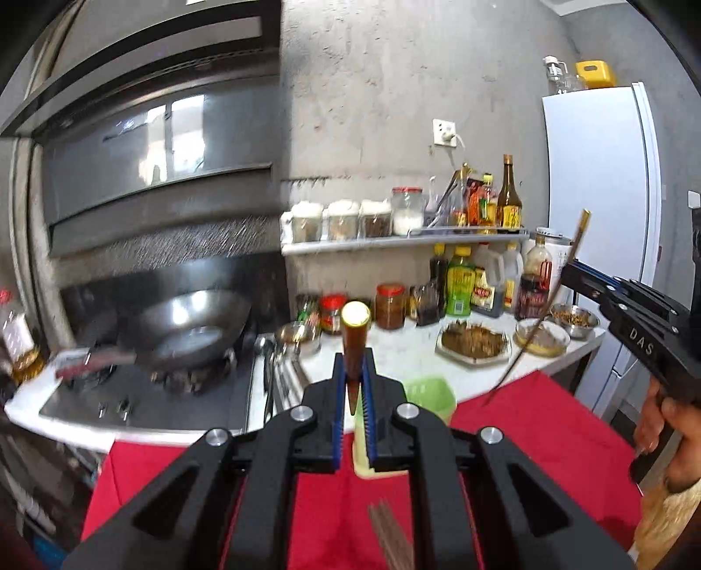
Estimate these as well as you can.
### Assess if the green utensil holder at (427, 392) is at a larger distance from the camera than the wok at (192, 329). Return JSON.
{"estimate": false}

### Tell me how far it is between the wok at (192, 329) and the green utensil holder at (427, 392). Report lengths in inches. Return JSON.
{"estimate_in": 24.5}

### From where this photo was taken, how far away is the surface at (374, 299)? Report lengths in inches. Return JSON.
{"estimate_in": 33.8}

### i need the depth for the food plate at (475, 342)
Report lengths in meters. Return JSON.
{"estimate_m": 0.654}

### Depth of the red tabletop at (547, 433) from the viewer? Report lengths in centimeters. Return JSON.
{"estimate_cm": 35.9}

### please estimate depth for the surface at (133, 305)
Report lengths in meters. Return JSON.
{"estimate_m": 0.670}

